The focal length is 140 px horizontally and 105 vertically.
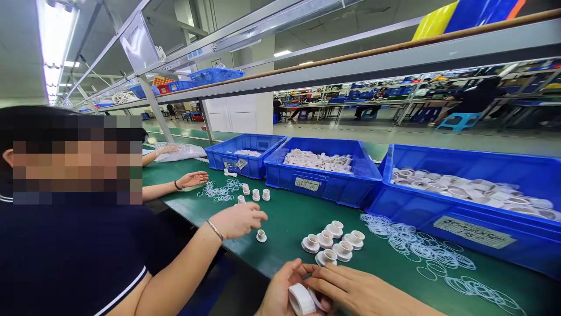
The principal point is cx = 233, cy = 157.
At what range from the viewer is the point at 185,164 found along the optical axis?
1024mm

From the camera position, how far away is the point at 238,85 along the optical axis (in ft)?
1.88

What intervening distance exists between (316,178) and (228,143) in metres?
0.62

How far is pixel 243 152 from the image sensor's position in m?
1.03

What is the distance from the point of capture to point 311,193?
1.797 feet

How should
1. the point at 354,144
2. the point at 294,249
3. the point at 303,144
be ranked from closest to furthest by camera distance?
1. the point at 294,249
2. the point at 354,144
3. the point at 303,144

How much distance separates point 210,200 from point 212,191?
2.29 inches

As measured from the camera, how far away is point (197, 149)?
41.96 inches

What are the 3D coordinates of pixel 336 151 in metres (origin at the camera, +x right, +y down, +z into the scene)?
(0.612, -0.050, 0.818)

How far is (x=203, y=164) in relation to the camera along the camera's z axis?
0.99 meters

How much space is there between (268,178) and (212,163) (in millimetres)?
364

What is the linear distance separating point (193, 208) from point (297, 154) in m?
0.68

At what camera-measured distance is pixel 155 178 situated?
2.670ft

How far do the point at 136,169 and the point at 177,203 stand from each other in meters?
0.30

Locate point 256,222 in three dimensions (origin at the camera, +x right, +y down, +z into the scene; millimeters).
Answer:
(51, 194, 308)

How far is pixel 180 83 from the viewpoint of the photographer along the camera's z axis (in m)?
0.77

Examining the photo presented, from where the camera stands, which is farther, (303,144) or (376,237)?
(303,144)

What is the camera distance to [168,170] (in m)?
0.94

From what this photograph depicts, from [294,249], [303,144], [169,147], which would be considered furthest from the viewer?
[169,147]

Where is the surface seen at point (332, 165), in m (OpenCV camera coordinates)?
(0.533, 0.057, 0.739)

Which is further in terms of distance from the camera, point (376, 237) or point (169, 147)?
point (169, 147)

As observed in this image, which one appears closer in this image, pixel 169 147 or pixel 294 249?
pixel 294 249

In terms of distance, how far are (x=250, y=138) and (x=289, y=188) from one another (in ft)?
2.13
